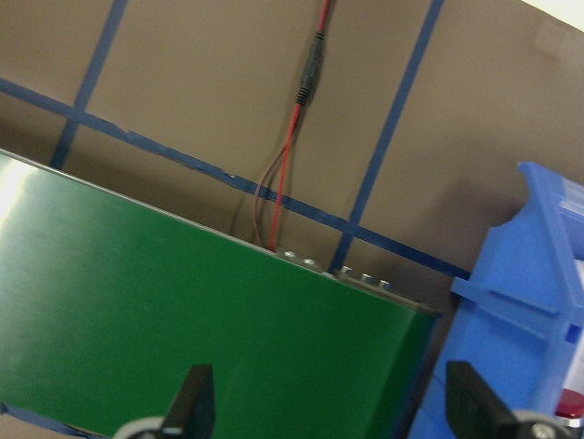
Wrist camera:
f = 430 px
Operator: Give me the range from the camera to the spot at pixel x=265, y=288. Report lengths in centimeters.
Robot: 27.8 cm.
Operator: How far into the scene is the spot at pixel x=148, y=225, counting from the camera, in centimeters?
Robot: 27.3 cm.
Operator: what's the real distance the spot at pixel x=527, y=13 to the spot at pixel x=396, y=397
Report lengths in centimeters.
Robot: 32.4 cm.
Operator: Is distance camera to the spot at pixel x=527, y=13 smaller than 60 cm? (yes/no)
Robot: Yes.
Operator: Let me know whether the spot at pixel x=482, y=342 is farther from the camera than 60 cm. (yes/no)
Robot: No.
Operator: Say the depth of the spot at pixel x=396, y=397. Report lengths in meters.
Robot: 0.289 m.
